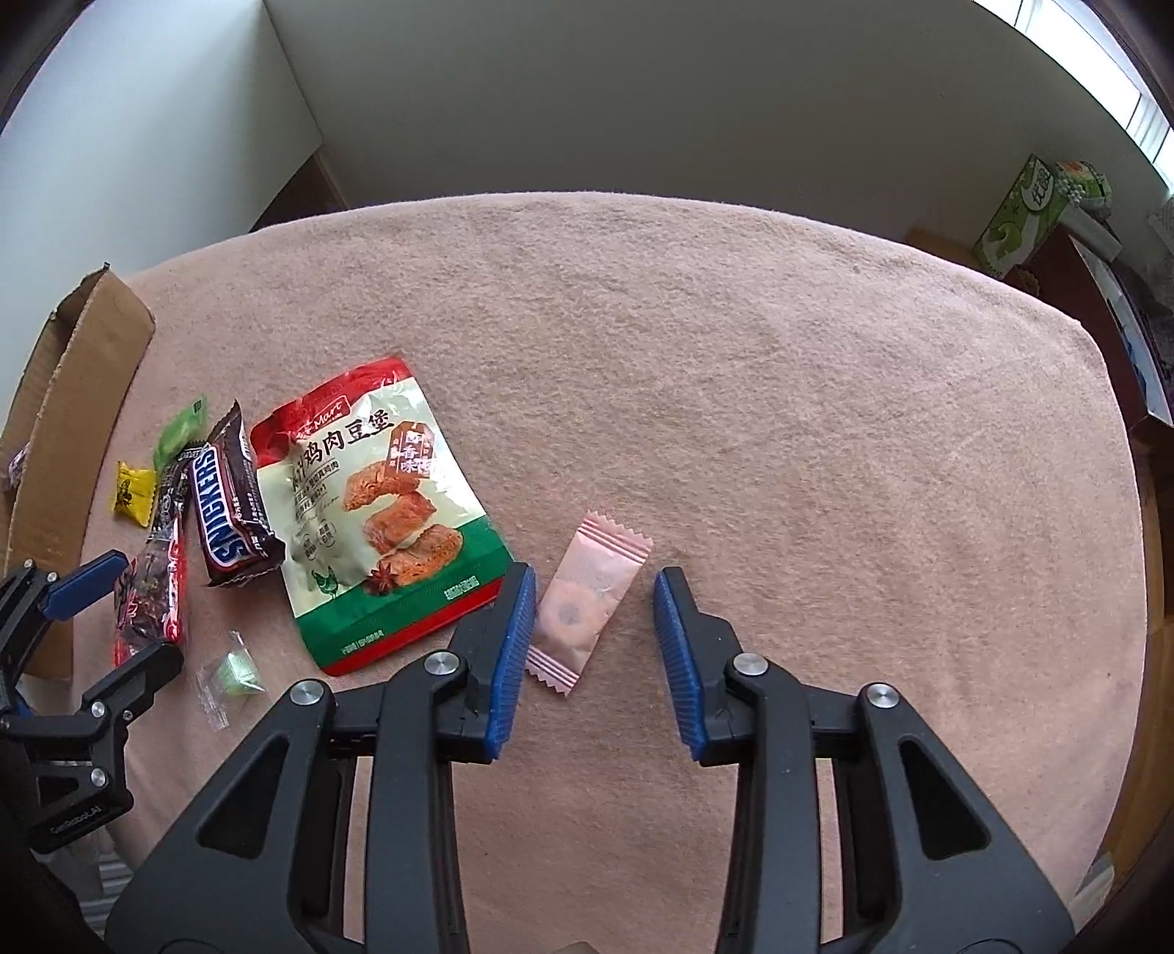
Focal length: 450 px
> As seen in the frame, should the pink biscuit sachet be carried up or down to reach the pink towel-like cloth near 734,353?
up
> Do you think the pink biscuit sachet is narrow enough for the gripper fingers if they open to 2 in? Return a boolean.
true
